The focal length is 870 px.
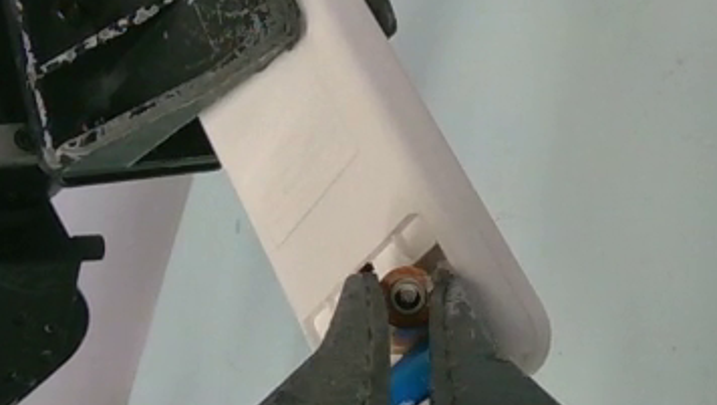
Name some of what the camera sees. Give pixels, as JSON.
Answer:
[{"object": "blue battery", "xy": [407, 377]}, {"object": "orange battery", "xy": [411, 295]}]

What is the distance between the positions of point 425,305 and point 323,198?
0.166ft

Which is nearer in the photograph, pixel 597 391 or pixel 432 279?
pixel 432 279

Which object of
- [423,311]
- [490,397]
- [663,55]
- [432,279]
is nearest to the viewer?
[490,397]

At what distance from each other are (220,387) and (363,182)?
63.9 centimetres

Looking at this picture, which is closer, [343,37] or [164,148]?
[343,37]

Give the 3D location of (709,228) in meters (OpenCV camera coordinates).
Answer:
(0.220, 0.016, 0.526)

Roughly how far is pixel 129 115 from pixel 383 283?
8.3 cm

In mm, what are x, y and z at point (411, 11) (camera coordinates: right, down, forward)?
(48, -167, 754)

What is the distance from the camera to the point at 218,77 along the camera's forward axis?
180 millimetres

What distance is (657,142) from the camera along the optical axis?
56.6 cm

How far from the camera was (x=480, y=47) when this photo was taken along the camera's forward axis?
0.69 metres

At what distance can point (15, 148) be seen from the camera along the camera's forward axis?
215 mm

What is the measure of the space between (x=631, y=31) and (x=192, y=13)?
0.49 m

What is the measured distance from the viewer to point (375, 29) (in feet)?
0.55

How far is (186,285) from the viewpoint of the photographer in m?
0.84

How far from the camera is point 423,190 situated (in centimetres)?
15.3

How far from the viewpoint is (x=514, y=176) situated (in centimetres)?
63.2
